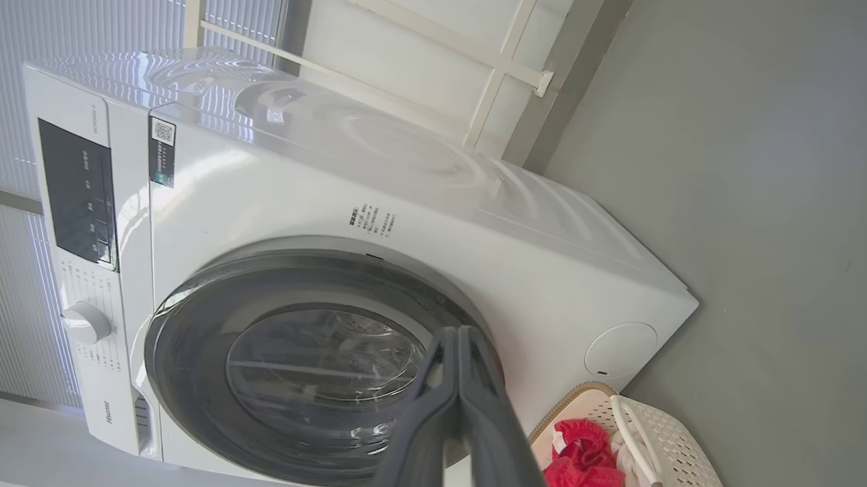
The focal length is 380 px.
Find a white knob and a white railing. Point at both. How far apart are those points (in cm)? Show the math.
White knob: at (86, 322), depth ≈ 43.0 cm
White railing: at (495, 59), depth ≈ 98.8 cm
Offset in the image plane ≈ 83.3 cm
Depth offset = 98.8 − 43.0 = 55.8 cm
Total distance = √(offset in the image plane² + depth offset²) = √(83.3² + 55.8²) = 100.3 cm
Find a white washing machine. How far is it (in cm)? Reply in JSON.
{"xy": [282, 232], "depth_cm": 39.5}
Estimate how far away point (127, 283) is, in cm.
42.1
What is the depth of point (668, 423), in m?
0.39
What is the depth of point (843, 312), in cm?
35.0
